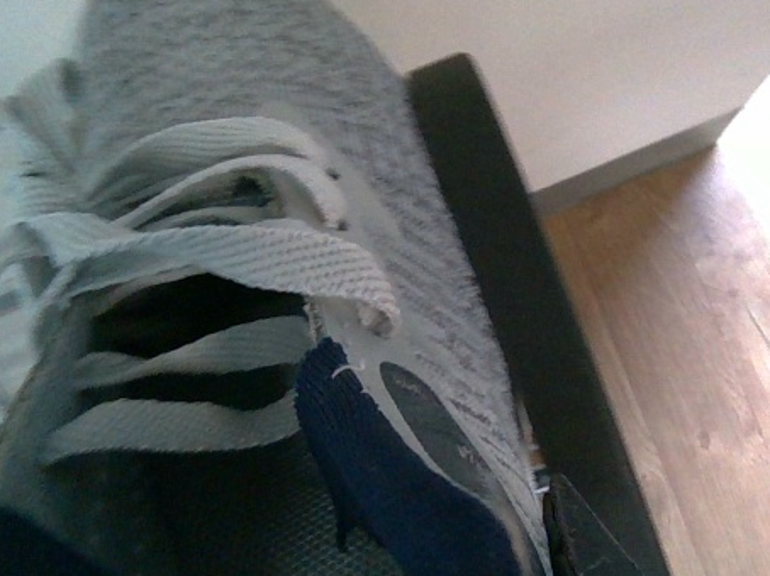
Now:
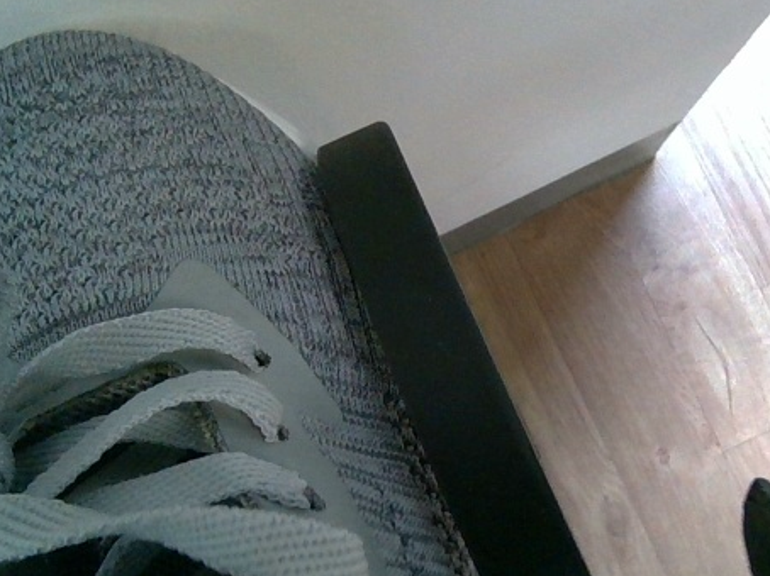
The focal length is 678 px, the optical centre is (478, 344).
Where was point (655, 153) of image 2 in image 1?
[716, 139]
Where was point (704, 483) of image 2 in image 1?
[744, 470]
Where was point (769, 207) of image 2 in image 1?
out of view
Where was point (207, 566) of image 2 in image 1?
on the gripper
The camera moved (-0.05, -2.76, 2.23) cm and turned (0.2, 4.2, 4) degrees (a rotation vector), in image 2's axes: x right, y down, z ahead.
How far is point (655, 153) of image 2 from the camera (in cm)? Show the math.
Same point in image 1: (716, 139)
Lens distortion: small
Corrected for the turn = (716, 139) rotated by (-0.2, -4.2, -4) degrees = (647, 132)
Parallax in y = 132 - 153 = -21 px
Pixels from centre = 132 - 344 = -212 px
Depth = (focal length × move down - pixels from centre × move ahead) / parallax = (678 × (-2.76) - (-212) × 2.23) / (-21) = (-1871.28 - (-472.76)) / (-21) = -1398.52 / (-21) = 66.6 cm
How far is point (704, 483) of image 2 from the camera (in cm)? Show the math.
Same point in image 1: (744, 470)
Lens distortion: small
Corrected for the turn = (744, 470) rotated by (-0.2, -4.2, -4) degrees = (696, 452)
Parallax in y = 452 - 483 = -31 px
Pixels from centre = 452 - 344 = 108 px
Depth = (focal length × move down - pixels from centre × move ahead) / parallax = (678 × (-2.76) - 108 × 2.23) / (-31) = (-1871.28 - 240.84) / (-31) = -2112.12 / (-31) = 68.1 cm
